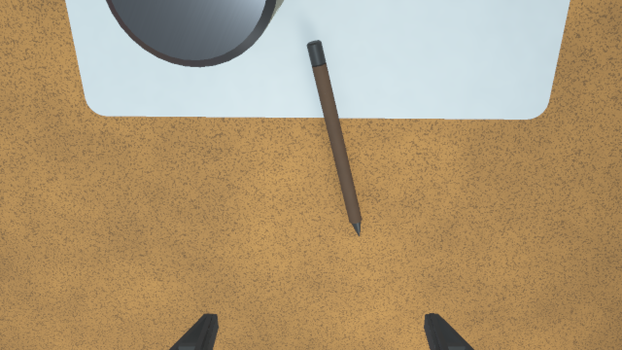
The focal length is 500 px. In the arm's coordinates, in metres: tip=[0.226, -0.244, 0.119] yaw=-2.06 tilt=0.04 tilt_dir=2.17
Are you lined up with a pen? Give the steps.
Pen: at (334, 132)
Spot straight below the gripper: (324, 109)
Gap right in the picture ≈ 0.006 m
Gap up in the picture ≈ -0.016 m
Picture right, in the arm's axes = (cos(yaw), sin(yaw)) = (cos(-2.06), sin(-2.06)) = (-0.470, -0.883)
Picture up, in the arm's axes = (-sin(yaw), cos(yaw)) = (0.883, -0.470)
Move = gap right * picture right + gap up * picture up = 0.006 * (-0.470, -0.883) + (-0.016) * (0.883, -0.470) = (-0.017, 0.002) m
Target = tip + move = (0.226, -0.244) + (-0.017, 0.002) = (0.209, -0.242) m
Length of the move = sqrt((-0.017)^2 + 0.002^2) = 0.017 m
Lined up (within 0.02 m)? 0.017 < 0.02, so yes
